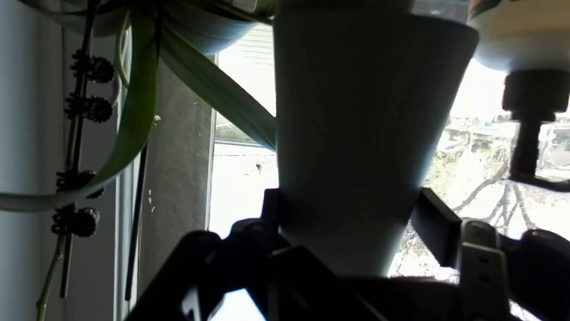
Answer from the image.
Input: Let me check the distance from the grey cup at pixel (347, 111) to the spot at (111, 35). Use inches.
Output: 5.4in
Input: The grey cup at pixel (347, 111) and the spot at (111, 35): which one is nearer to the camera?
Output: the grey cup at pixel (347, 111)
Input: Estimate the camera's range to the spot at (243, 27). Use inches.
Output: 6.9in
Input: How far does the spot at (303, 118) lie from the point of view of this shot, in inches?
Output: 4.6in
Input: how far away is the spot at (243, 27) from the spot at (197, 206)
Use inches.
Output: 6.2in
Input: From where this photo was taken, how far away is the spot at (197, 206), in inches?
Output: 10.9in
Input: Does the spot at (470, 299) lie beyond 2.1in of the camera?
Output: yes
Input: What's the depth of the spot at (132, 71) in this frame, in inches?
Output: 6.1in
